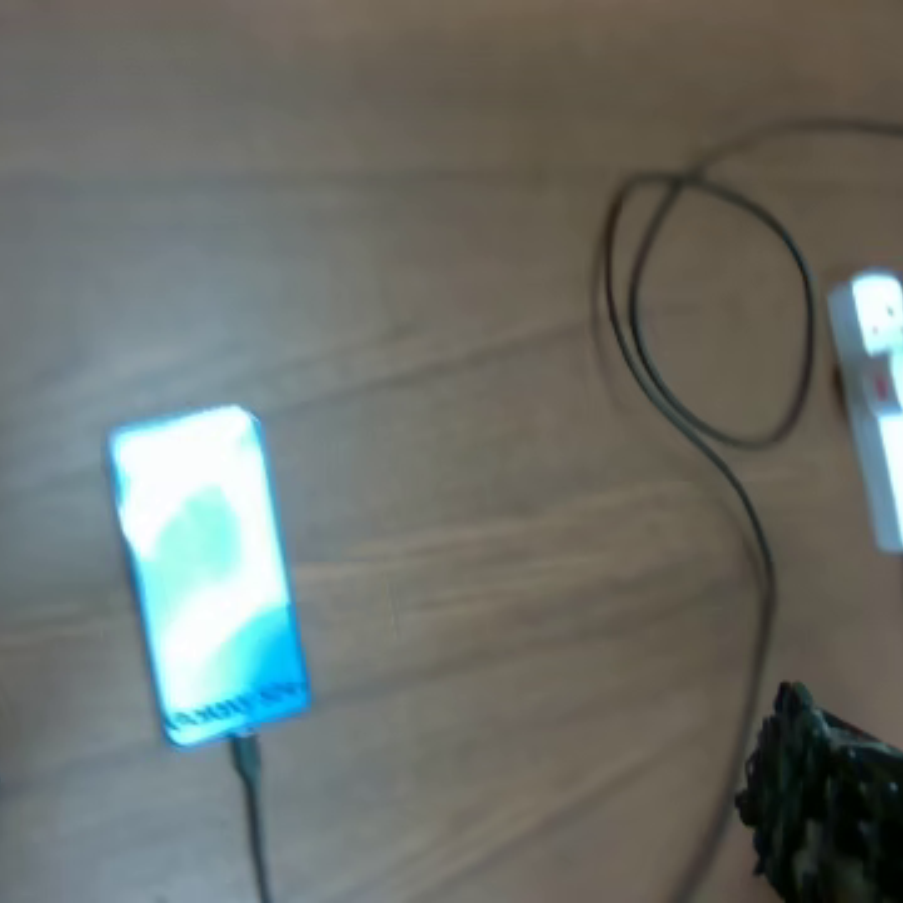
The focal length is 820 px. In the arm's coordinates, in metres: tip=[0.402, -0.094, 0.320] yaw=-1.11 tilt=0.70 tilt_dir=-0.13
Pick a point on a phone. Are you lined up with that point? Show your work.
Phone: at (194, 502)
Spot straight below the gripper: (93, 587)
Gap right in the picture: about 0.045 m
Gap up in the picture: about 0.042 m
Picture right, in the arm's axes = (cos(yaw), sin(yaw)) = (cos(-1.11), sin(-1.11)) = (0.445, -0.896)
Picture up, in the arm's axes = (-sin(yaw), cos(yaw)) = (0.896, 0.445)
Move = gap right * picture right + gap up * picture up = 0.045 * (0.445, -0.896) + 0.042 * (0.896, 0.445) = (0.058, -0.022) m
New position = tip + move = (0.402, -0.094) + (0.058, -0.022) = (0.460, -0.116) m
Distance to move = sqrt(0.058^2 + (-0.022)^2) = 0.062 m
Lined up (within 0.02 m)? 0.062 >= 0.02, so no
